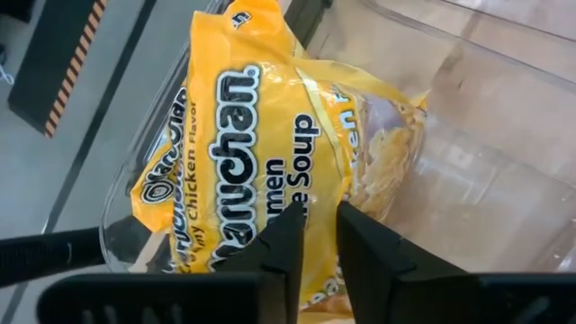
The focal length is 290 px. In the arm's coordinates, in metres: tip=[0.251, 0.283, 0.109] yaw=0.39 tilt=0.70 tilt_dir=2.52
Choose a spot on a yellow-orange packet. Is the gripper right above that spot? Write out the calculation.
Yellow-orange packet: at (271, 153)
Going straight down, the gripper lands at: (317, 216)
Error right in the image ≈ -0.012 m
Error up in the image ≈ 0.022 m
Image right, in the arm's axes = (cos(yaw), sin(yaw)) = (cos(0.39), sin(0.39)) = (0.925, 0.380)
Image up, in the arm's axes = (-sin(yaw), cos(yaw)) = (-0.380, 0.925)
Move = error right × image right + error up × image up = -0.012 × (0.925, 0.380) + 0.022 × (-0.380, 0.925) = (-0.019, 0.016) m
New position = tip + move = (0.251, 0.283) + (-0.019, 0.016) = (0.232, 0.299) m
Length of the move = √((-0.019)² + 0.016²) = 0.025 m
Lined up (within 0.02 m)? 0.025 ≥ 0.02, so no
